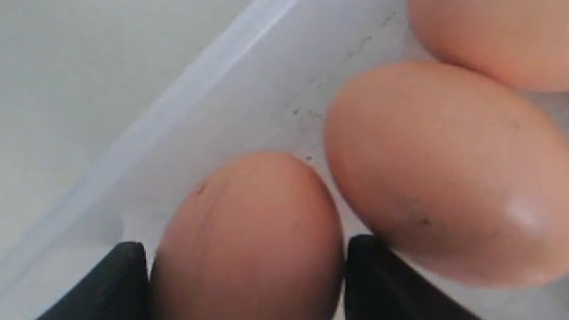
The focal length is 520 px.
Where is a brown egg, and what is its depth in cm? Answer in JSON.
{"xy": [248, 269], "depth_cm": 10.0}
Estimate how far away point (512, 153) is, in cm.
9.8
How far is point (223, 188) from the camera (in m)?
0.111
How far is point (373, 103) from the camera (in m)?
0.112
